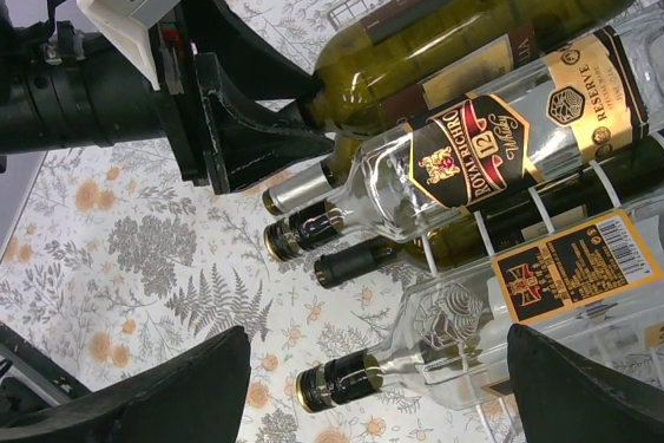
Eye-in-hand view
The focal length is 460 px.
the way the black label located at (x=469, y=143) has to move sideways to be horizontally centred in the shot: left.
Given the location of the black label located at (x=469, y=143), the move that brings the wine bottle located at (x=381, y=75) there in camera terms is 5.0 cm right, 5.3 cm down and 3.2 cm back.
